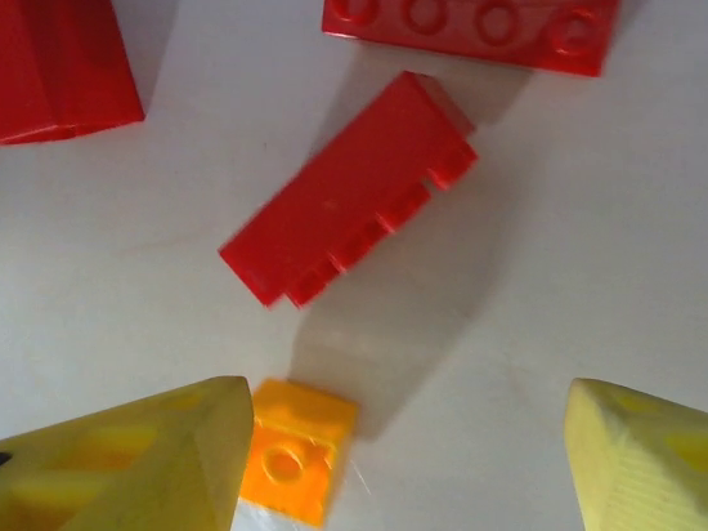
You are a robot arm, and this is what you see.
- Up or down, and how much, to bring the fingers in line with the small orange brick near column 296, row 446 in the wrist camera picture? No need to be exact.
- 2 inches down
